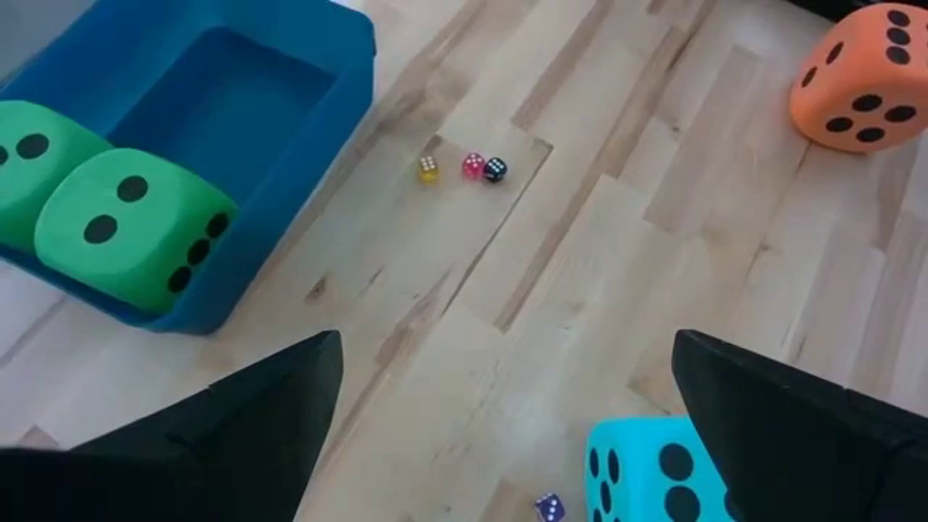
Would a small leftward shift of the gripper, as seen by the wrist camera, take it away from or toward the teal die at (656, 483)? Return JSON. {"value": "away from"}
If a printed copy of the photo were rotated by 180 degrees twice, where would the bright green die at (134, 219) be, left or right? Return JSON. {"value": "left"}
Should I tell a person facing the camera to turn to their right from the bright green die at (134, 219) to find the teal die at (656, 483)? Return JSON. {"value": "no"}
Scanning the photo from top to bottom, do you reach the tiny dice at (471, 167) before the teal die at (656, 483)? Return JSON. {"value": "yes"}
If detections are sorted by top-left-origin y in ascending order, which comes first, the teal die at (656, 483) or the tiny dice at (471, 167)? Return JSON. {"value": "the tiny dice"}
